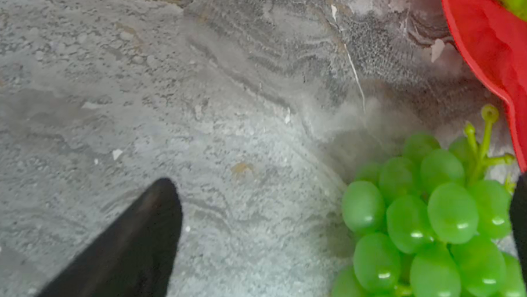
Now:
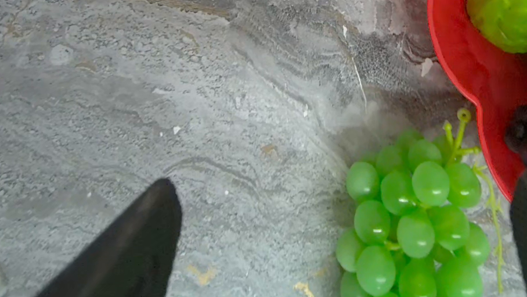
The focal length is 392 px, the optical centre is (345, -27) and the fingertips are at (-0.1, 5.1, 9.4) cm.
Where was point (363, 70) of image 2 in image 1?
[359, 59]
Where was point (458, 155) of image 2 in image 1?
[484, 166]
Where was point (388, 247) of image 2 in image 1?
[398, 294]
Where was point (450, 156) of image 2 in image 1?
[475, 168]
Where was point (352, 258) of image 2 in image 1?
out of view
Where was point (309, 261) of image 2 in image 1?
out of view
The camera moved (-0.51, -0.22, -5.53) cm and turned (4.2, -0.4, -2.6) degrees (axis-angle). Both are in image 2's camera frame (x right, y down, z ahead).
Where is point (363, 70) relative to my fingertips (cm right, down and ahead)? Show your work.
Match in image 1: (359, 59)
Lens distortion: small, but non-square pixels can throw off triangulation
Depth ≈ 25.5 cm
Right of the camera ≈ 1.2 cm
Down from the camera ≈ 5.9 cm
From the fingertips = (right, down, depth) − fingertips = (1.2, 5.9, 25.5) − (-0.1, 5.1, 9.4) = (1.3, 0.8, 16.1) cm
If I closed now, would that point be between the fingertips? no
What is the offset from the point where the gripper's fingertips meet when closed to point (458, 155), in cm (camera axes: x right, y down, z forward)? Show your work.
Match in image 1: (484, 166)
Lens distortion: small
Without the rotation = (484, 166) rotated by (-4.2, 0.4, 2.6) degrees = (483, 210)
Disparity in y = 210 − 155 = 55 px
Pixels from centre = 210 − (-27) = 237 px
Depth = (focal length × move down − pixels from centre × move ahead) ÷ disparity = (392 × (-0.22) − 237 × (-5.53)) ÷ 55 = (-86.24 − (-1310.61)) ÷ 55 = 1224.37 ÷ 55 = 22.3 cm
Right of the camera ≈ 6.4 cm
Down from the camera ≈ 9.6 cm
From the fingertips = (right, down, depth) − fingertips = (6.4, 9.6, 22.3) − (-0.1, 5.1, 9.4) = (6.5, 4.5, 12.9) cm
If I closed now, would that point be between the fingertips? no
